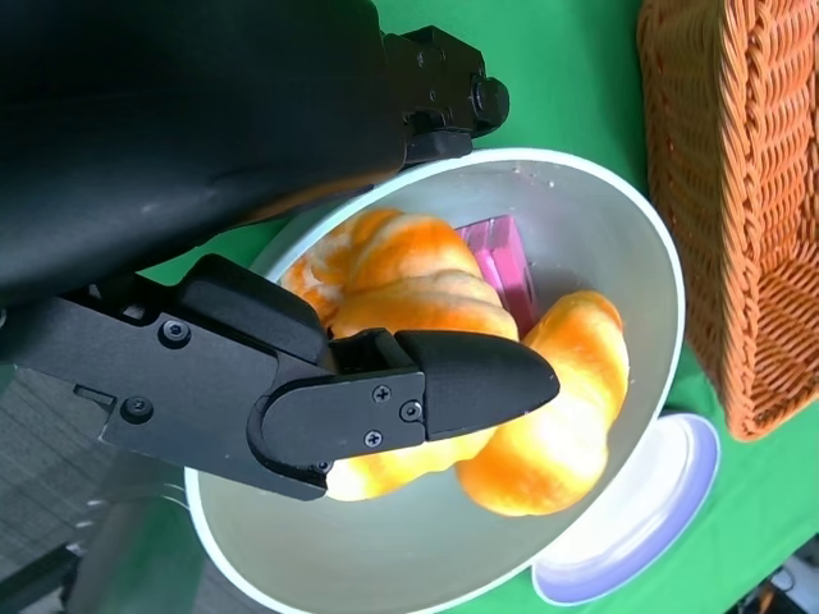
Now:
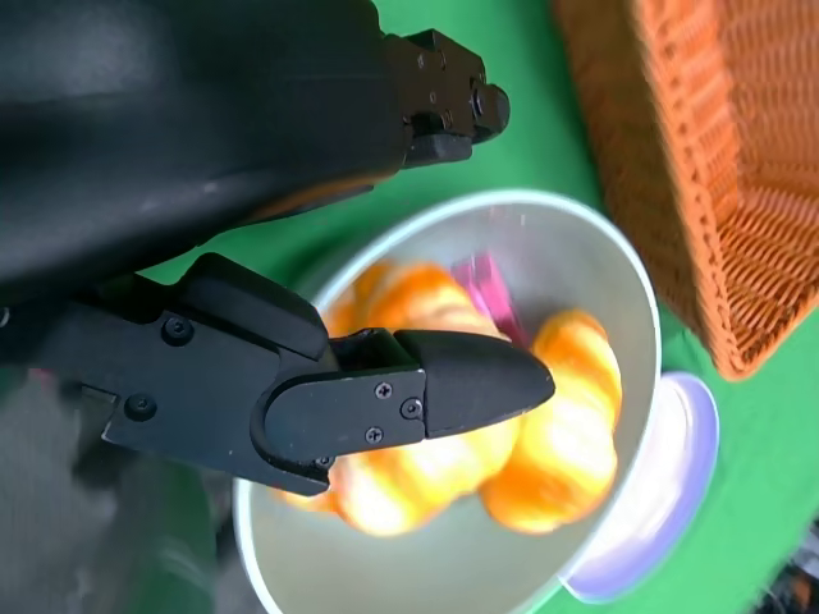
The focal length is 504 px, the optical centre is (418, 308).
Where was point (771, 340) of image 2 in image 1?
[790, 406]
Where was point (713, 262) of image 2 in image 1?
[747, 333]
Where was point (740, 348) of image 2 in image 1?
[756, 410]
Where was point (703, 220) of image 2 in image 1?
[747, 292]
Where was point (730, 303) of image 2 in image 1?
[757, 363]
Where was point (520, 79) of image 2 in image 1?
[588, 105]
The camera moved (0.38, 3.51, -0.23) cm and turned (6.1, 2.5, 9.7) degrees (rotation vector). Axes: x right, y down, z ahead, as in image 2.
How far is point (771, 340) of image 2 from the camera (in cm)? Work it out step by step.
Same point in image 1: (790, 406)
Lens distortion: small
Corrected for the turn = (790, 406) rotated by (-6.1, -2.5, -9.7) degrees = (779, 396)
Shift in y = 396 - 340 = 56 px
Pixels from centre = 396 - 308 = 88 px
Depth = (focal length × move down - pixels from centre × move ahead) / shift = (504 × 3.51 - 88 × (-0.23)) / 56 = (1769.04 - (-20.24)) / 56 = 1789.28 / 56 = 32.0 cm
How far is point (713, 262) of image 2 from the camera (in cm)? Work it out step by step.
Same point in image 1: (747, 333)
Lens distortion: small
Corrected for the turn = (747, 333) rotated by (-6.1, -2.5, -9.7) degrees = (722, 333)
Shift in y = 333 - 262 = 71 px
Pixels from centre = 333 - 308 = 25 px
Depth = (focal length × move down - pixels from centre × move ahead) / shift = (504 × 3.51 - 25 × (-0.23)) / 71 = (1769.04 - (-5.75)) / 71 = 1774.79 / 71 = 25.0 cm
